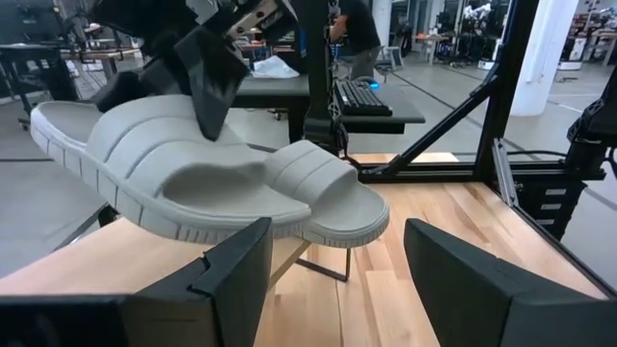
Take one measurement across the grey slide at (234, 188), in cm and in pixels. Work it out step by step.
Physical size ≈ 29.9 cm
Edge pixels: (32, 112), (371, 240)
Apparent size = √((371 − 32)² + (240 − 112)²) = 362 px
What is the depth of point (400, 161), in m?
0.72
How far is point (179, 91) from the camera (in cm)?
25.1
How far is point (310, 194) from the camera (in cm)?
29.8
